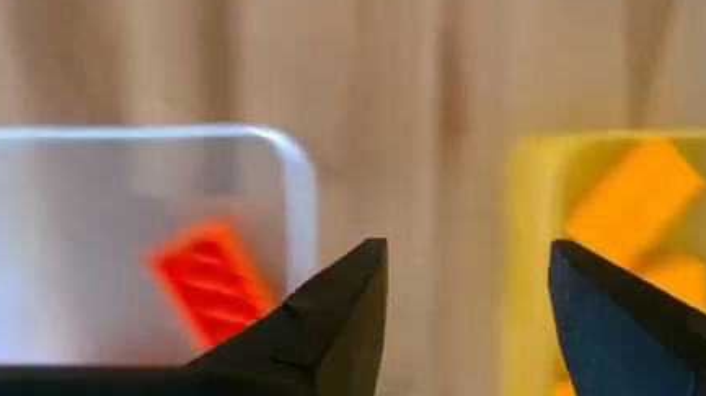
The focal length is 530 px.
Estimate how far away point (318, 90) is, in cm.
24.1
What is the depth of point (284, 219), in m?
0.247
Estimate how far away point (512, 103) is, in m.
0.262
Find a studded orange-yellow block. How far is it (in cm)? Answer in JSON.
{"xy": [644, 193], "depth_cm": 26.2}
